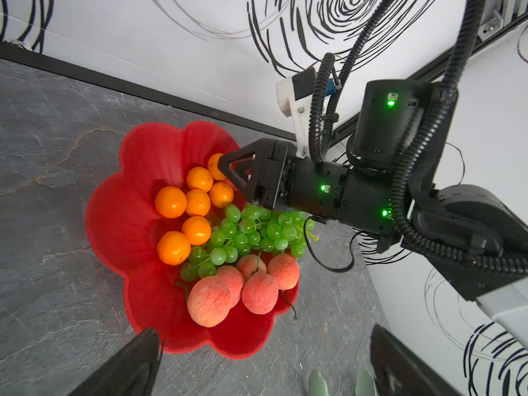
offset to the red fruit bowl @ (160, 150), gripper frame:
113 millimetres to the left; 27 millimetres up; 190 millimetres forward
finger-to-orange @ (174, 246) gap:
166 millimetres
